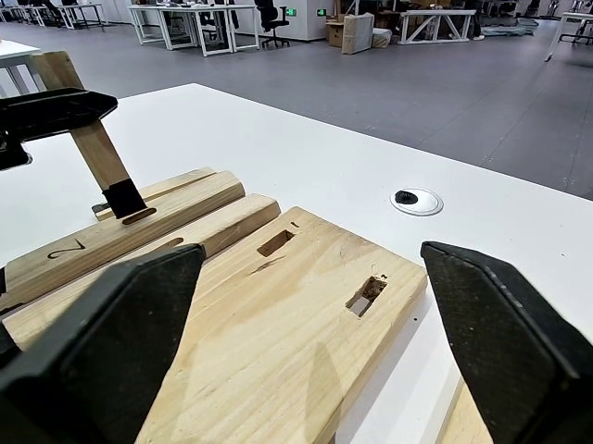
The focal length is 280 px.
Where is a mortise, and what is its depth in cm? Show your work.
Pixel: (283, 236)
Edge pixels: (261, 253), (290, 232)
Apparent size = sqrt((290 - 261)**2 + (253 - 232)**2) = 36 px
True size ~ 3.3 cm
Distance = focal length * true size / apparent size = 280 * 3.3 / 36 = 25.7 cm
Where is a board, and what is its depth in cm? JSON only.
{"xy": [65, 259], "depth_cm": 22.0}
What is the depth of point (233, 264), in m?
0.22
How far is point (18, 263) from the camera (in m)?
0.22
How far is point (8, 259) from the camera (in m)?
0.26
